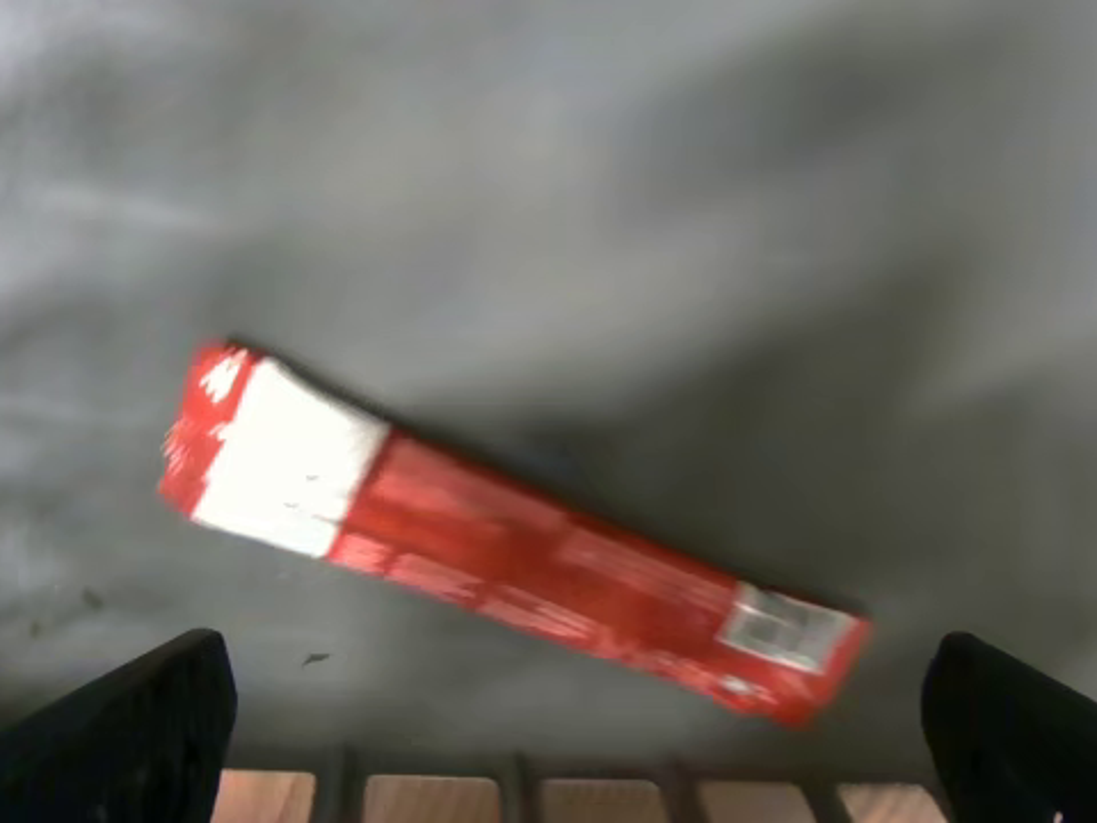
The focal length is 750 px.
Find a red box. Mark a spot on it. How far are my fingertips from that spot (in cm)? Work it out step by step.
Where the fingertips would meet: at (564, 675), depth ≈ 9.5 cm
Red box: at (295, 472), depth ≈ 14.2 cm
Ahead = object depth - fingertip depth = 14.2 - 9.5 = 4.7 cm
Right of the fingertips ≈ -5.2 cm
Down from the fingertips ≈ -2.2 cm
Total distance = √(ahead² + right² + down²) = √(4.7² + (-5.2)² + (-2.2)²) = 7.3 cm
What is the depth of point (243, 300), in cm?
13.3
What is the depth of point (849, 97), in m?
0.14
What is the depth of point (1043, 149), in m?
0.14
